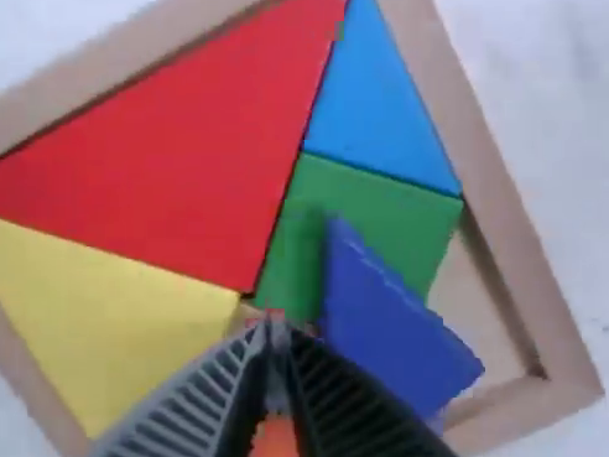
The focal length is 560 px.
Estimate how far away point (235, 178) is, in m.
0.112
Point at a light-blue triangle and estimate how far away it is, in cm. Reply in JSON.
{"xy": [373, 102], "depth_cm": 10.7}
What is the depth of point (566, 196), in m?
0.120
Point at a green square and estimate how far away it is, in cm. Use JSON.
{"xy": [385, 221], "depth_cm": 11.2}
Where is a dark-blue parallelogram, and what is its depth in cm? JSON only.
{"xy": [396, 321], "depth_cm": 10.8}
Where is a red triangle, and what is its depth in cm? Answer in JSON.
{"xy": [168, 151], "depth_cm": 11.1}
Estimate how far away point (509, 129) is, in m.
0.116
